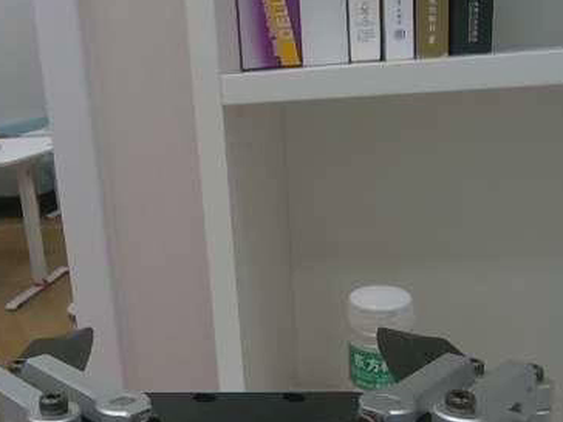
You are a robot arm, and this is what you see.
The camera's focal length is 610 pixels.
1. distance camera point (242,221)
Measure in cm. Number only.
41.7
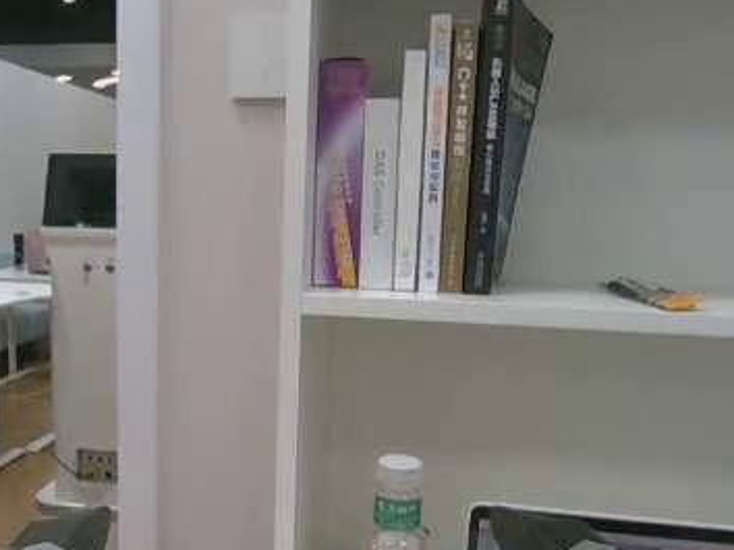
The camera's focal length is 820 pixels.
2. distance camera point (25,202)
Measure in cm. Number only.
561.2
